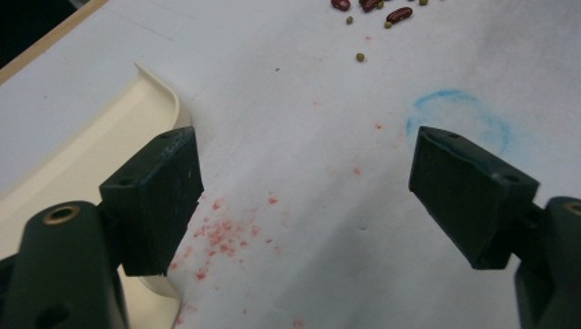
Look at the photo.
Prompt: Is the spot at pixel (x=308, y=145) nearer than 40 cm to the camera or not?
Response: Yes.

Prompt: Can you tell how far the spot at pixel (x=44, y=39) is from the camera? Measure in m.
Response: Approx. 0.380 m.

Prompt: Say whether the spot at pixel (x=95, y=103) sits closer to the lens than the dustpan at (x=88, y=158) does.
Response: No.

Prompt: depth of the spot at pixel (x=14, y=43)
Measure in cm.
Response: Approx. 128.7 cm.

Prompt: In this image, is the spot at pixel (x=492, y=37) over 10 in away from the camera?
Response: No.

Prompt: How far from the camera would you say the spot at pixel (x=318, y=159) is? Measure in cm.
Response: Approx. 16.1 cm.

